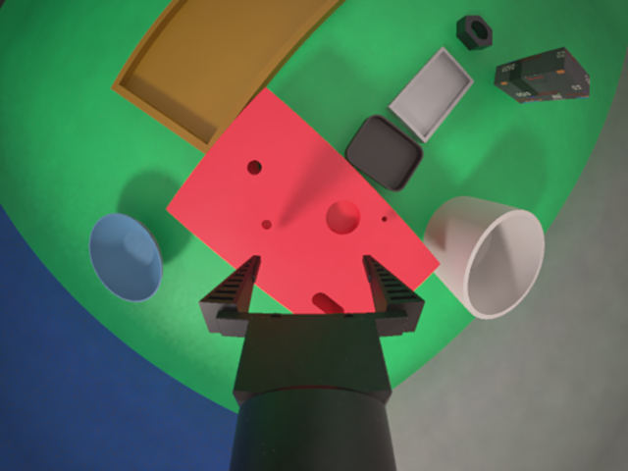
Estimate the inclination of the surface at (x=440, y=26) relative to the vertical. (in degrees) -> 90°
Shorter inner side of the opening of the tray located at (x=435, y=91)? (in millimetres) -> 43 mm
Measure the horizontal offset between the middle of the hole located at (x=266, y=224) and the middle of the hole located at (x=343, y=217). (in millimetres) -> 57 mm
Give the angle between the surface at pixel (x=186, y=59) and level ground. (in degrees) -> 0°
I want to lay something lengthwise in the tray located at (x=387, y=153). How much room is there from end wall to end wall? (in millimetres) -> 62 mm
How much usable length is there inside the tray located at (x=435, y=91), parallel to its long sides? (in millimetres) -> 91 mm
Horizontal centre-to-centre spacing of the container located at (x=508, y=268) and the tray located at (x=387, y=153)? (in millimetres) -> 136 mm
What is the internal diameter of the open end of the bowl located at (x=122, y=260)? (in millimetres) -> 93 mm
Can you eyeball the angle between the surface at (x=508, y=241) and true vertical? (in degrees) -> 3°
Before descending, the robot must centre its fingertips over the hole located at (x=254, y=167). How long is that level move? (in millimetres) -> 73 mm
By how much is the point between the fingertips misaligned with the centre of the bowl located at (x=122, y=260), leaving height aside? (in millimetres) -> 189 mm
